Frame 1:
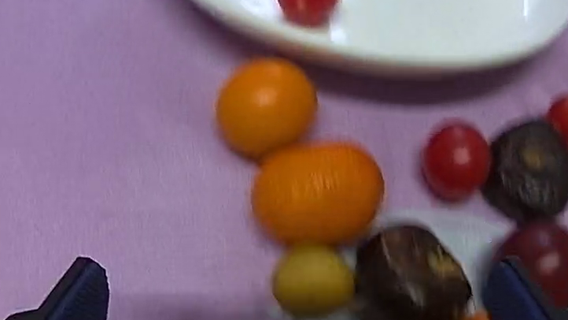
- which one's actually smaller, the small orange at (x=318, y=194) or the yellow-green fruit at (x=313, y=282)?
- the yellow-green fruit
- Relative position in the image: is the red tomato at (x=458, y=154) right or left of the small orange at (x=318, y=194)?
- right
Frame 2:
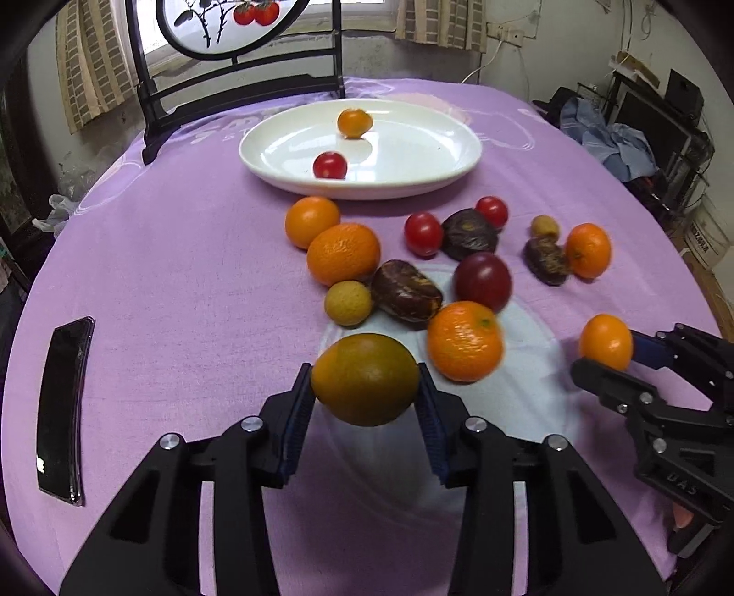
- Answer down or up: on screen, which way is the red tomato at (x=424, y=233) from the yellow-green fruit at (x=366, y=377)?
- up
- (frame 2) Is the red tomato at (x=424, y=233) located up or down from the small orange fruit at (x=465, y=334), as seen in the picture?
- up
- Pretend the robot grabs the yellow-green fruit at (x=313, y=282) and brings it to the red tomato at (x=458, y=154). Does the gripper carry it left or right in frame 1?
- right
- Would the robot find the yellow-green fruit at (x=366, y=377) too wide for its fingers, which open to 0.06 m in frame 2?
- no
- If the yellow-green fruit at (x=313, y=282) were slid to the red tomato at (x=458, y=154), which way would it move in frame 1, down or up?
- up
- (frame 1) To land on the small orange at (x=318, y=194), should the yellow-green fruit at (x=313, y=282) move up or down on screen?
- up
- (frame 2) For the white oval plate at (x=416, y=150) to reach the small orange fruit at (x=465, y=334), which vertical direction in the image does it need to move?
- down
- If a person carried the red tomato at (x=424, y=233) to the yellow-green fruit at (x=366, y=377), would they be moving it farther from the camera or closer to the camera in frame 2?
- closer
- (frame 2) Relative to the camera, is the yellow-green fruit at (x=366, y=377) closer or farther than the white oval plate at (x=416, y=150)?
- closer
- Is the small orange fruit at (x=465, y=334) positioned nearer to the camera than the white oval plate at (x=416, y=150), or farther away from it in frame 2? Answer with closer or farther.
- closer
